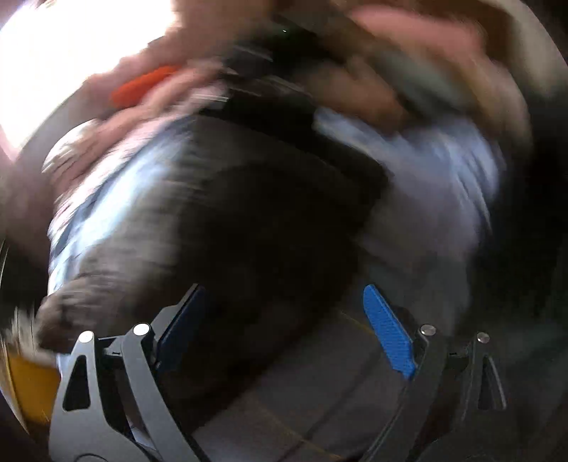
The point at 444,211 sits 11.5 inches from the camera.
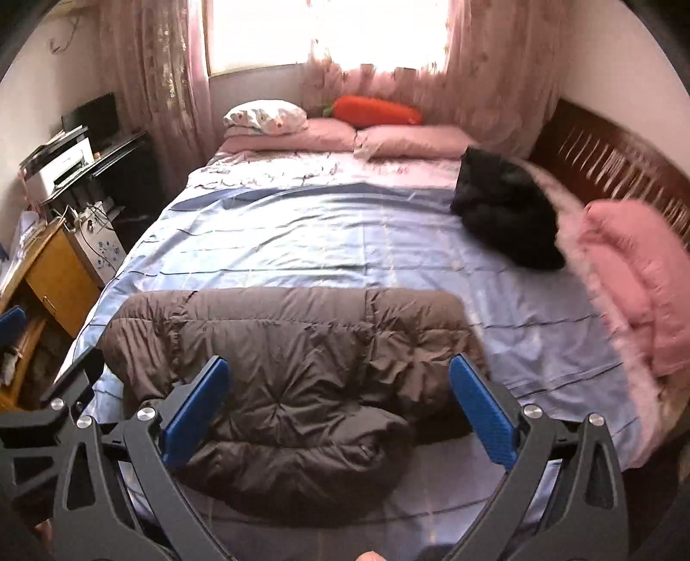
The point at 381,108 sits 49.5 inches from the camera.
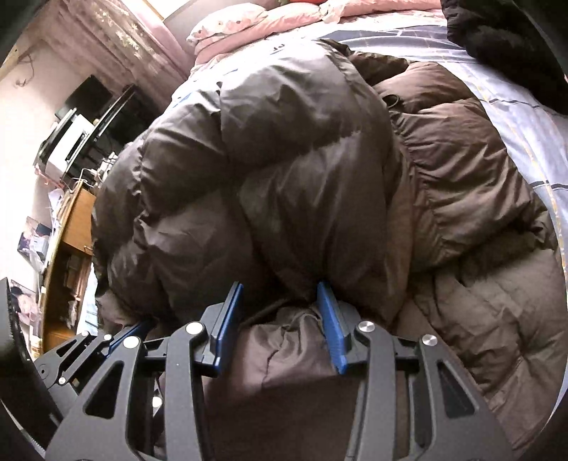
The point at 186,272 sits 5.0 inches from the camera.
